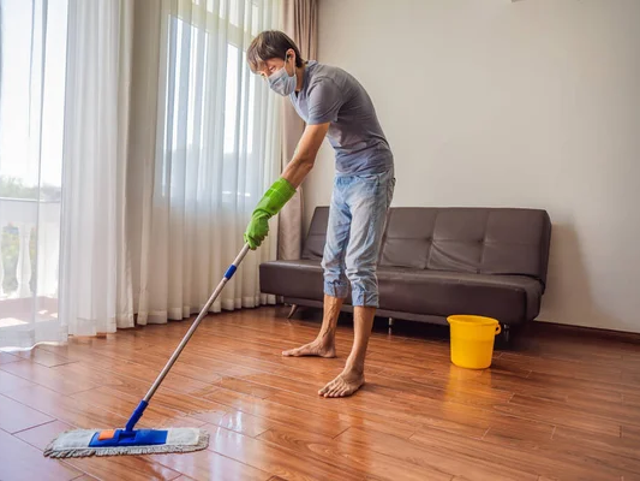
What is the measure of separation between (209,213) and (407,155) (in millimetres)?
1495

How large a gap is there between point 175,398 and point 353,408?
1.85ft

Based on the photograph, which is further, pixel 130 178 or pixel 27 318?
pixel 130 178

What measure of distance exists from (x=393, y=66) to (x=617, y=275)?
2.07 m

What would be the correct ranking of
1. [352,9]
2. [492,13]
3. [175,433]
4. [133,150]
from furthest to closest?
[352,9]
[492,13]
[133,150]
[175,433]

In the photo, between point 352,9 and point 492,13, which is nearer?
point 492,13

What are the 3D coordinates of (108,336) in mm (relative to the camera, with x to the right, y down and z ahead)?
(-1040, 470, 2274)

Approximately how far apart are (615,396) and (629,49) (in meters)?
2.11

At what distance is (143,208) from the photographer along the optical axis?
254cm

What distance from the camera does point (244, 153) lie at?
10.5 ft

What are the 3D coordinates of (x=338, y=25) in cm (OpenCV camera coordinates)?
(15, -174, 378)

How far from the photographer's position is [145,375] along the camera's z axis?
1690 mm

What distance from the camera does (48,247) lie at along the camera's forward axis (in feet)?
6.88

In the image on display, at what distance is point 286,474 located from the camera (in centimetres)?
103

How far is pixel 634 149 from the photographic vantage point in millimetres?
2724

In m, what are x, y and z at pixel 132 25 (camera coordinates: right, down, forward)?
(-0.99, -1.13, 2.44)

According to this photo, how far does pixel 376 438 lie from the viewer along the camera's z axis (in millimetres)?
1244

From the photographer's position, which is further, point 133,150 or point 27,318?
point 133,150

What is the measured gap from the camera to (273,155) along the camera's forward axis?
348 cm

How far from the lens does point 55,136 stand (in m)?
2.10

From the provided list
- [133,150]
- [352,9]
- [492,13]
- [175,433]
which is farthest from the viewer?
[352,9]

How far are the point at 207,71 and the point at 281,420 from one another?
227 centimetres

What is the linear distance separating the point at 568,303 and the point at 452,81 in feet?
5.44
